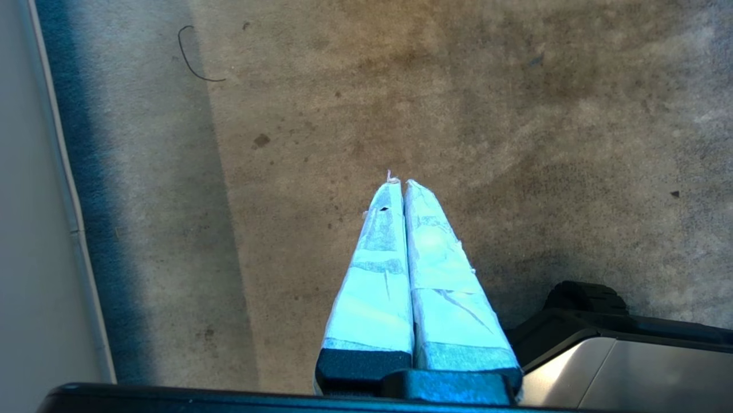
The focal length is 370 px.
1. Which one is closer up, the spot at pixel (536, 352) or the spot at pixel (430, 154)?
The spot at pixel (536, 352).
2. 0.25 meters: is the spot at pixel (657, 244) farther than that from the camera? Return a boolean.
True
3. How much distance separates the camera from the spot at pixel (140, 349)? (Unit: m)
0.620 meters.
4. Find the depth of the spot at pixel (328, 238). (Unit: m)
0.600 meters.
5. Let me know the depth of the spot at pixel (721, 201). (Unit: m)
0.596 meters.
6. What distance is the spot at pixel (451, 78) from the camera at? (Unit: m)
0.575 meters.
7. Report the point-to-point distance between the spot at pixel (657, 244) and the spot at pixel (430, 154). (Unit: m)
0.403 meters.
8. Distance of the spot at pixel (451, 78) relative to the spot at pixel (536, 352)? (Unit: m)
0.404 meters.
